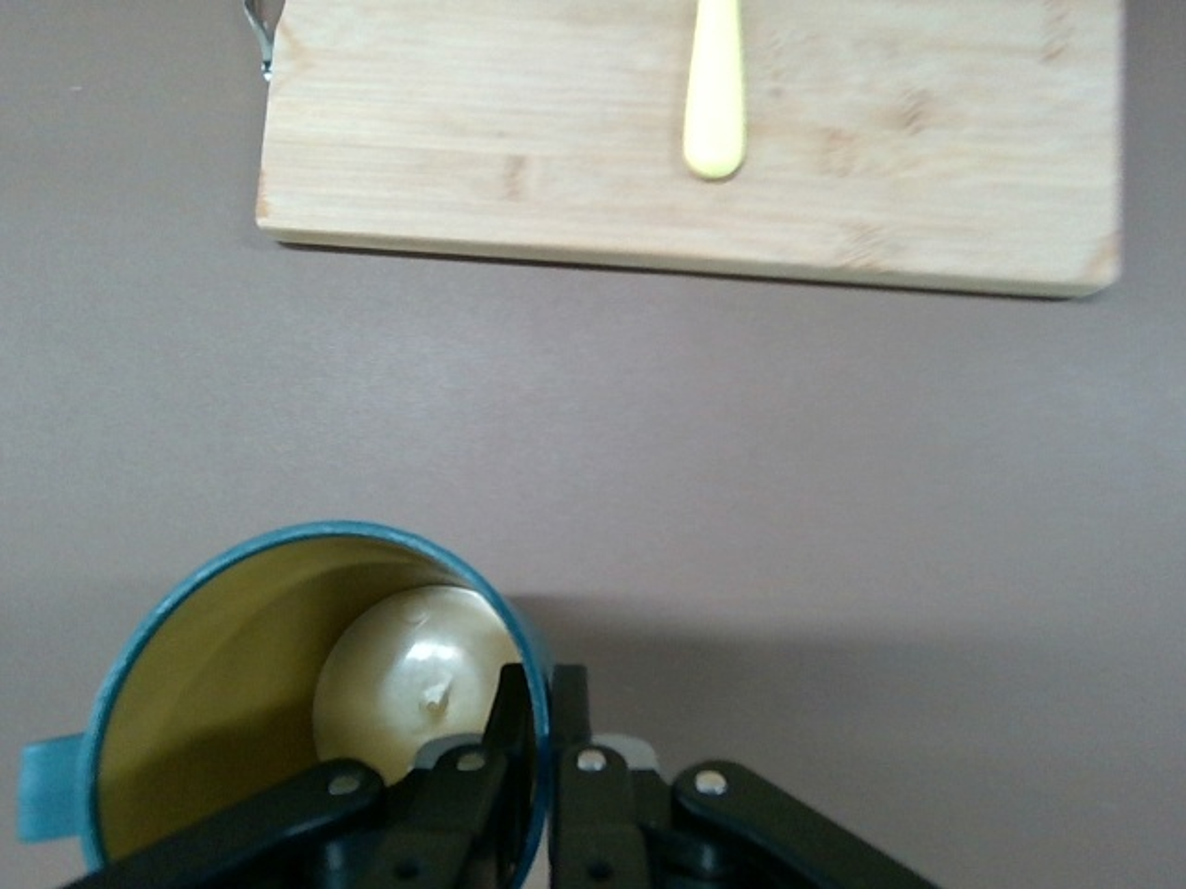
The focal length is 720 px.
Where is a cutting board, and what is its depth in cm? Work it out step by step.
Position in the image: (936, 137)
Opposite edges: (264, 148), (1118, 148)
Apparent span = 1118 - 264 = 854 px
Actual span ≈ 33.6 cm
Depth = focal length * actual span / apparent span = 720 * 33.6 / 854 = 28.3 cm
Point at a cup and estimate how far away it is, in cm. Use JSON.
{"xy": [327, 639], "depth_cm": 20.8}
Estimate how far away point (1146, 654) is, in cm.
27.5
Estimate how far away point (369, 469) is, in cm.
28.4
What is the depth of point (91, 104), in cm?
29.7
